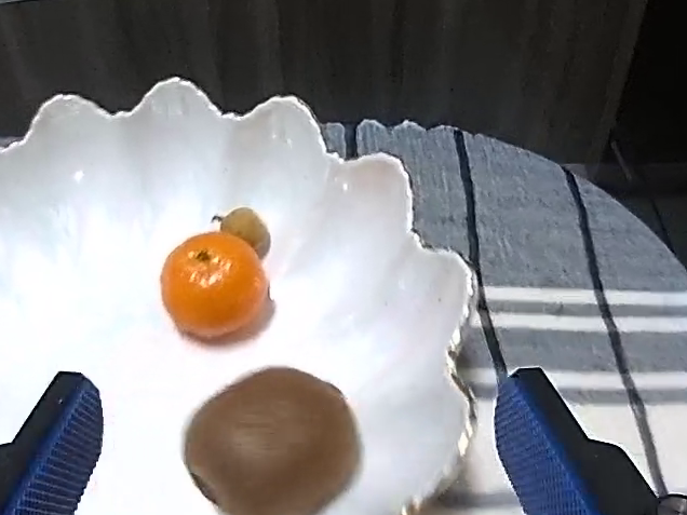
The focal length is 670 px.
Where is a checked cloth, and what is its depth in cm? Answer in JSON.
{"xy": [590, 387], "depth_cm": 27.7}
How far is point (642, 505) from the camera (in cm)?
7.5
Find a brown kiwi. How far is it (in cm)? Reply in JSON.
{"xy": [274, 450], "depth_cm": 21.5}
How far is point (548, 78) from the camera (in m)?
0.812
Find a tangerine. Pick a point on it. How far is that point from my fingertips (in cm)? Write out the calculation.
Where the fingertips would meet: at (303, 385), depth ≈ 12.9 cm
Tangerine: at (214, 284), depth ≈ 28.3 cm
Ahead = object depth - fingertip depth = 28.3 - 12.9 = 15.4 cm
Right of the fingertips ≈ -3.7 cm
Down from the fingertips ≈ -0.1 cm
Distance = √(ahead² + right² + down²) = √(15.4² + (-3.7)² + (-0.1)²) = 15.8 cm
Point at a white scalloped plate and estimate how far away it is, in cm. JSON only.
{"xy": [28, 279], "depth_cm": 32.0}
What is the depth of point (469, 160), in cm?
38.3
